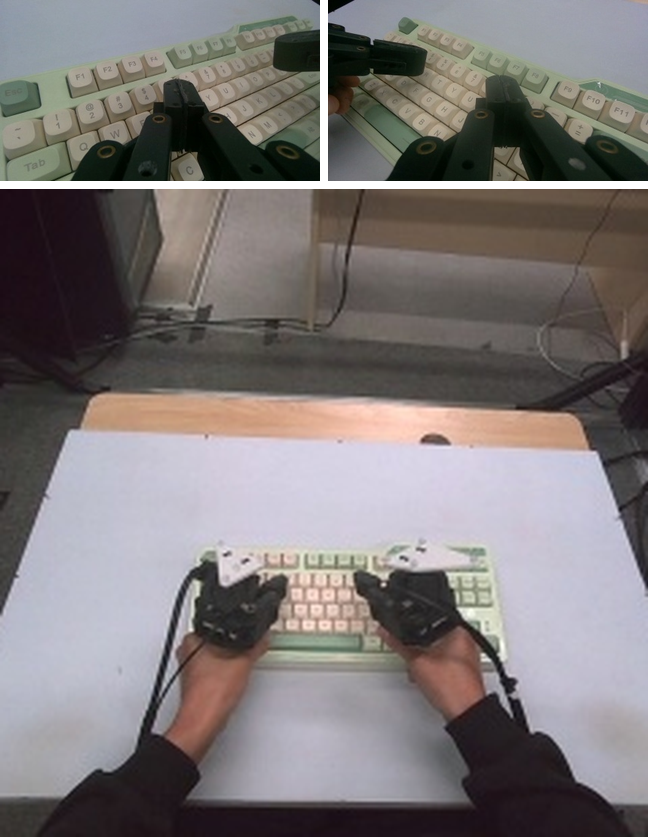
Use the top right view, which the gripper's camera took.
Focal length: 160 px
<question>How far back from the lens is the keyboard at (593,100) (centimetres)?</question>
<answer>12 centimetres</answer>
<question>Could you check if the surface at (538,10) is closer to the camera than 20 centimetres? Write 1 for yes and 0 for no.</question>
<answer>0</answer>
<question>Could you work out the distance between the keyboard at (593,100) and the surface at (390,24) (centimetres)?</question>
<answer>32 centimetres</answer>
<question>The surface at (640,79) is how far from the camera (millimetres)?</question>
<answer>173 millimetres</answer>
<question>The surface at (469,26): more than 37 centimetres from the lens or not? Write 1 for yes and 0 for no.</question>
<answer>0</answer>
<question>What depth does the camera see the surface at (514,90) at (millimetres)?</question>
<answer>88 millimetres</answer>
